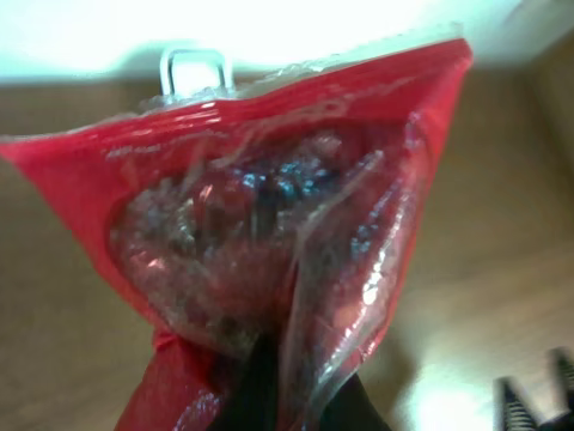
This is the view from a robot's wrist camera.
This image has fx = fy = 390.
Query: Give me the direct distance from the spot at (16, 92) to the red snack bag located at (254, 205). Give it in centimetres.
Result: 54.3
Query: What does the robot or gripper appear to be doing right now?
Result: It seems to be gripping a red plastic package and holding it up in front of the camera.
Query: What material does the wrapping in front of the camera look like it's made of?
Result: It looks like thin, glossy plastic film, partly red and partly clear.
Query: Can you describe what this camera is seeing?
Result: A shiny red package with a clear, see-through section fills much of the view, pinched near the bottom by dark gripper fingers. Behind it is a blurry brown surface with a bright, pale area along the top. A small white loop-shaped item shows just behind the package's upper edge.
